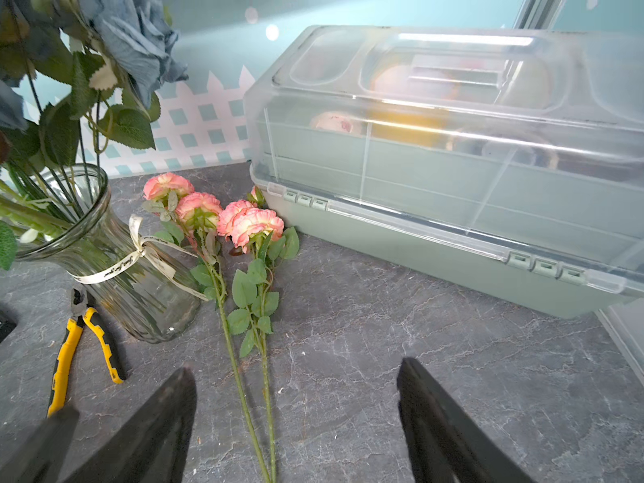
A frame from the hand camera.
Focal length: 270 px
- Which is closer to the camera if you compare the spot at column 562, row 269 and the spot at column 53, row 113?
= spot at column 53, row 113
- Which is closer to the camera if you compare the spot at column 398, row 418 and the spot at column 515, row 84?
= spot at column 515, row 84
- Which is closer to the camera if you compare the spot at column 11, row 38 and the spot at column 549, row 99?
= spot at column 11, row 38
